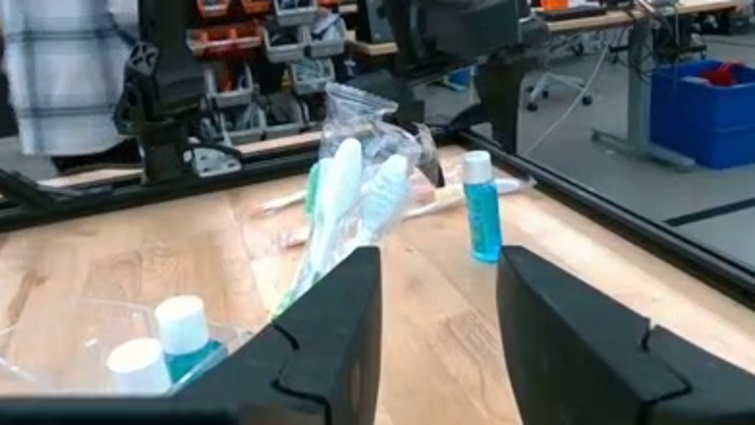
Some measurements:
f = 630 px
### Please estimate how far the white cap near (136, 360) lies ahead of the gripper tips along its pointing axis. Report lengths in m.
About 0.113 meters, forward only.

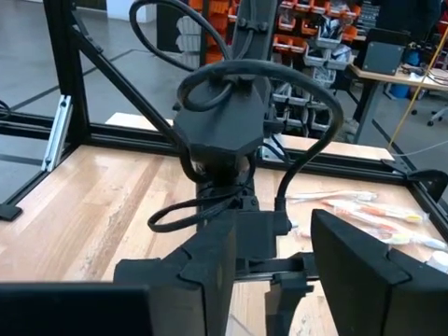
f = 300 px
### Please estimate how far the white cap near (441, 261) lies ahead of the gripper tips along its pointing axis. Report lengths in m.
About 0.200 meters, forward only.

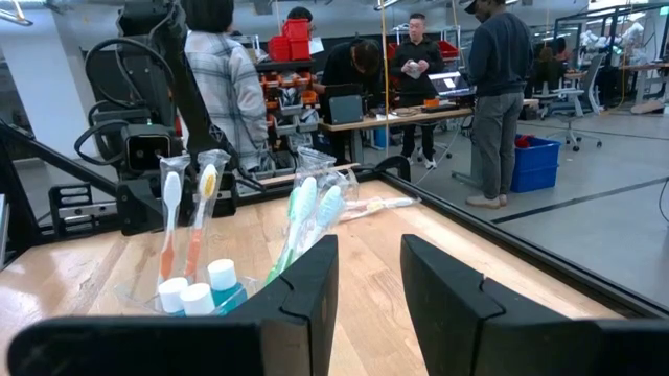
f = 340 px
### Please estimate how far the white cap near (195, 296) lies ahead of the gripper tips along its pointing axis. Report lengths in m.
About 0.116 meters, forward only.

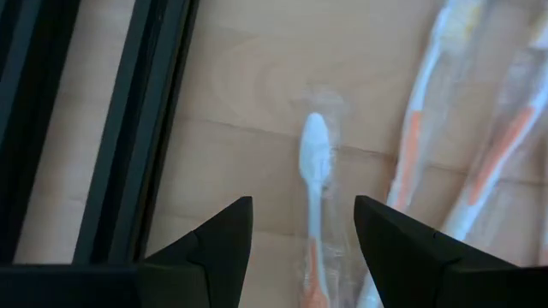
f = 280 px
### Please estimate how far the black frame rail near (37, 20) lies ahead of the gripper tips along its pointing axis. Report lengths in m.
About 0.044 meters, forward only.

